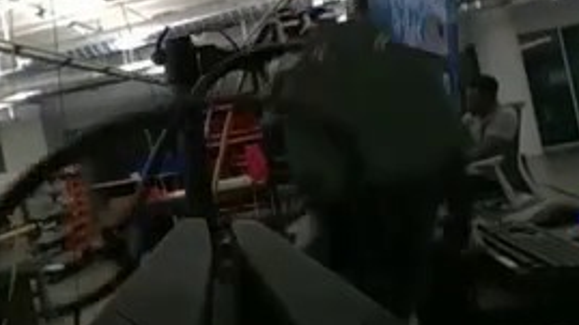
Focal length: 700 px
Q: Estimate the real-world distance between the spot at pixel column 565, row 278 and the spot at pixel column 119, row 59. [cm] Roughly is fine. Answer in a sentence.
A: The distance is about 435 cm.
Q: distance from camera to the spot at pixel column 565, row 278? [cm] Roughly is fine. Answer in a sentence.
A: The depth is 99 cm.
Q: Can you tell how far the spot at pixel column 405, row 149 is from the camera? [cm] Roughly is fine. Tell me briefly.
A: Estimated at 27 cm.
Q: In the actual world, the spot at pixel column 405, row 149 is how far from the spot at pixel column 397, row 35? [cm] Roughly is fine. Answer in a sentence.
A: My estimate is 83 cm.
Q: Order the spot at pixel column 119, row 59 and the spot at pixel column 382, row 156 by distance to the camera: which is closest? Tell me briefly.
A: Looks like the spot at pixel column 382, row 156.
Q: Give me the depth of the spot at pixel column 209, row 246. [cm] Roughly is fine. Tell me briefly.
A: Around 9 cm.
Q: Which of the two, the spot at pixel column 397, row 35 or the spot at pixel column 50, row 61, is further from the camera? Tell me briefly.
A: the spot at pixel column 50, row 61
